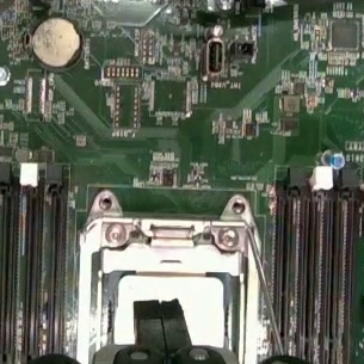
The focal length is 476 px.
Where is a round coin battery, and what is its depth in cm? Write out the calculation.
Location: (55, 43)
Opposite edges: (45, 19), (69, 67)
Span in pixels = sqrt((69 - 45)^2 + (67 - 19)^2) = 54 px
Actual span ≈ 2.2 cm
Distance from the camera = focal length * actual span / span in pixels = 476 * 2.2 / 54 = 19.4 cm
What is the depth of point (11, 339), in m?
0.20
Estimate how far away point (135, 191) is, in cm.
20.1
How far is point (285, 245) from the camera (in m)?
0.20
